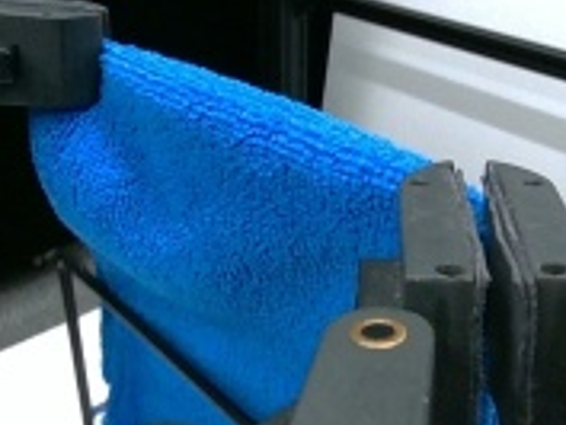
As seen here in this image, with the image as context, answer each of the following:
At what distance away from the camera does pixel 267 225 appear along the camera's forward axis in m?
0.162

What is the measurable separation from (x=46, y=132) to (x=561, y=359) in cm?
16.2

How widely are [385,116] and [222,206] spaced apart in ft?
5.533

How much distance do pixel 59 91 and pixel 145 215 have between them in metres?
0.038

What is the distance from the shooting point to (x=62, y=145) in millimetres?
200

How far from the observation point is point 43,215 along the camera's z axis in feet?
5.599

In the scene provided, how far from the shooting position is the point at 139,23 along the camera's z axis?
4.960 ft

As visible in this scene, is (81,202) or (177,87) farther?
(81,202)

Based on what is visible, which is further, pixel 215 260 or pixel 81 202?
pixel 81 202

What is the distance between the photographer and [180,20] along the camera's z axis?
156.8 cm

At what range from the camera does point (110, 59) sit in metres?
0.189

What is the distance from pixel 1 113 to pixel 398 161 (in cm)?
155.2

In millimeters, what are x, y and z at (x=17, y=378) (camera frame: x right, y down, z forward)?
(-201, 128, 590)

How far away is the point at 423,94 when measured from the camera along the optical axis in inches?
66.06

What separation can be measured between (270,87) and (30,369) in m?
1.079

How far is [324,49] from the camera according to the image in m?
1.603

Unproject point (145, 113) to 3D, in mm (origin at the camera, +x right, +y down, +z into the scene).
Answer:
(-33, -25, 181)

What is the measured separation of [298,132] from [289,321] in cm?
4.8

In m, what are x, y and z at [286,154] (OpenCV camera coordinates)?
(0.001, -0.012, 0.150)

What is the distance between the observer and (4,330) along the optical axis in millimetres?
1621
